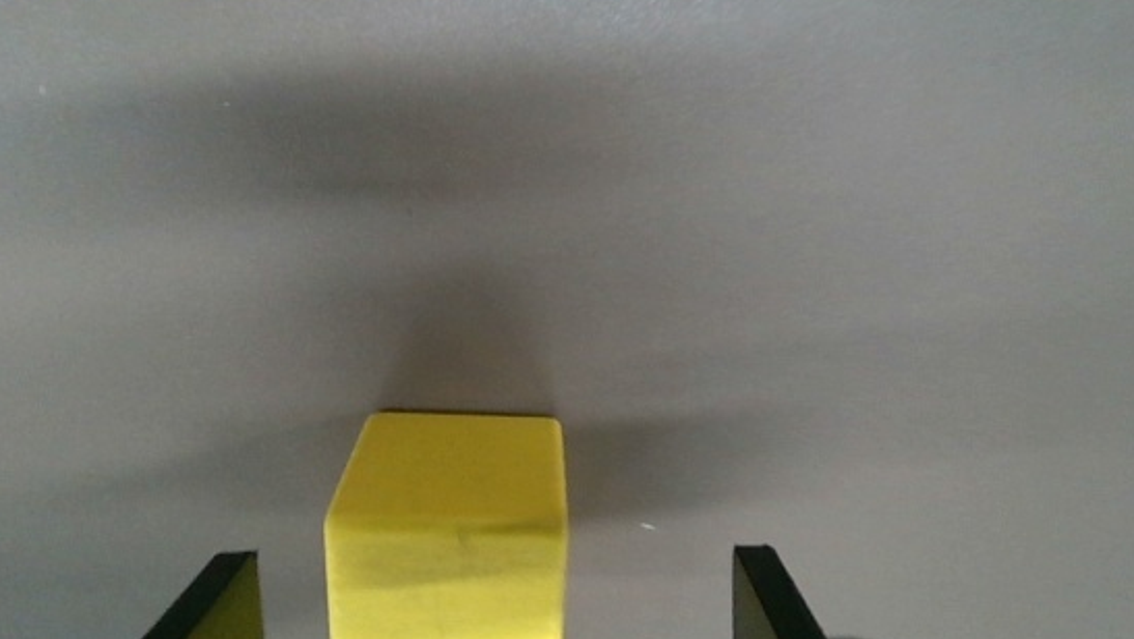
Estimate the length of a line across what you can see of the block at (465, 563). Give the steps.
Actual size ≈ 4.8 cm
Edge pixels: (326, 563), (564, 563)
Size in the image = 564 - 326 = 238 px
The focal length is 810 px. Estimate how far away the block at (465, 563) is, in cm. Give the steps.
Depth = focal length × actual size / size in the image = 810 × 4.8 / 238 = 16.3 cm
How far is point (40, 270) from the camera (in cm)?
19.4
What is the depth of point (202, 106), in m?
0.184
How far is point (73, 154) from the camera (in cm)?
18.7
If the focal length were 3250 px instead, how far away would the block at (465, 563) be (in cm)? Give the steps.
Depth = focal length × actual size / size in the image = 3250 × 4.8 / 238 = 65.5 cm
